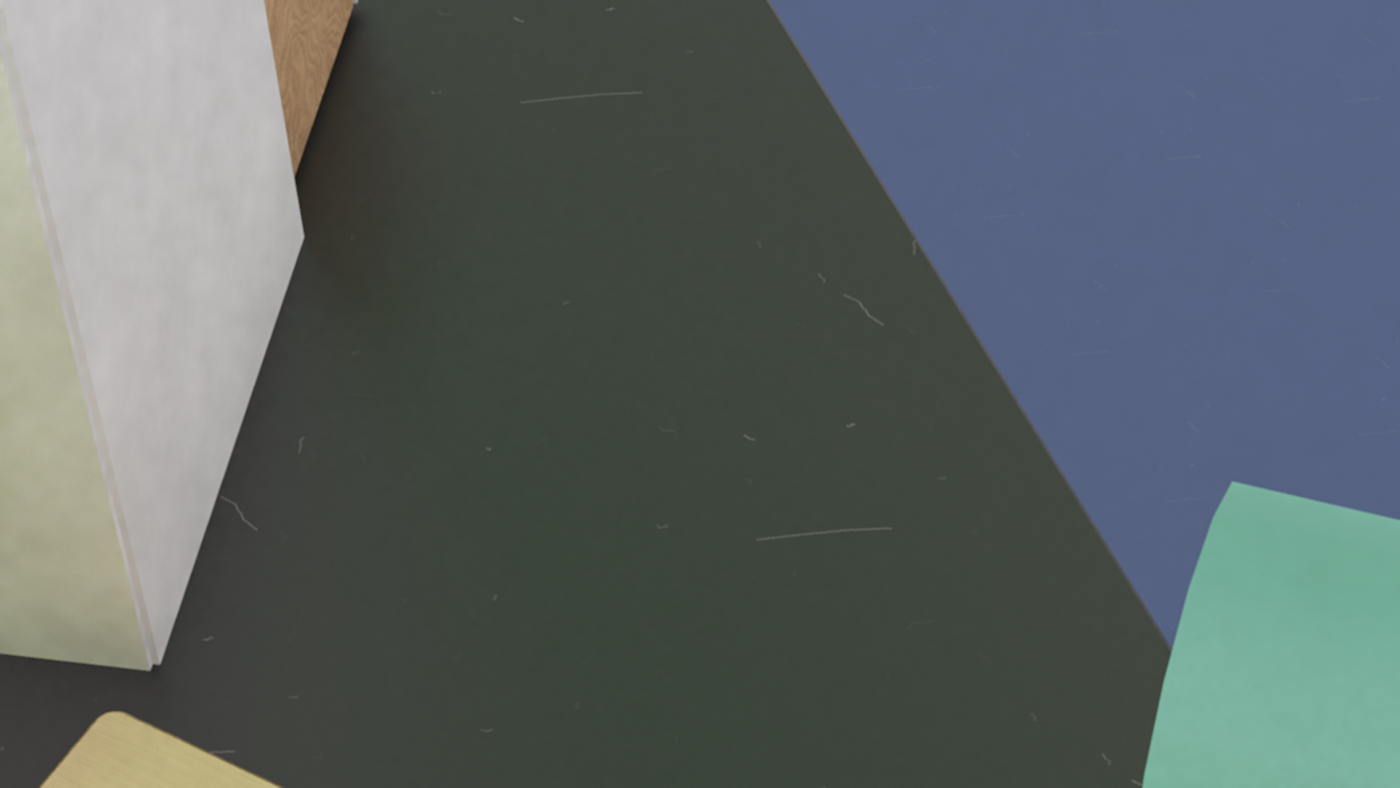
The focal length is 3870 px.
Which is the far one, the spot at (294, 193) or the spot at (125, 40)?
spot at (294, 193)
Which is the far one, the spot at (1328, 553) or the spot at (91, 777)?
spot at (91, 777)
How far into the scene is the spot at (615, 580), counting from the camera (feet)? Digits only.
5.2
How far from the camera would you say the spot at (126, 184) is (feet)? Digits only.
4.7
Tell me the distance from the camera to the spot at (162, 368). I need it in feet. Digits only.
5.0
